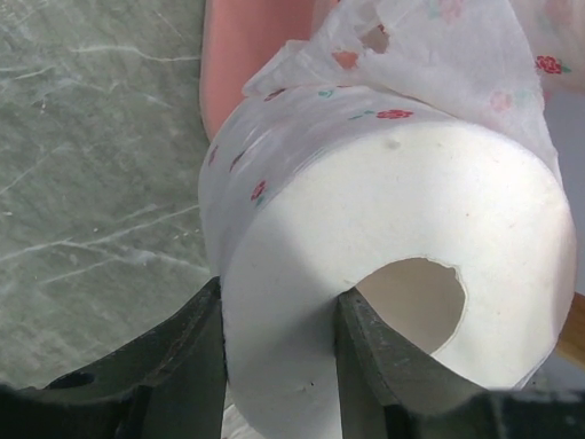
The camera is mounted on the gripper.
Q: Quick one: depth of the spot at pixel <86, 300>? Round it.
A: About 42cm
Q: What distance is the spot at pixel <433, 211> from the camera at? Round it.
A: About 13cm
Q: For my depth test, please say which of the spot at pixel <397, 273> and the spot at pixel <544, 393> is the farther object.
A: The spot at pixel <397, 273>
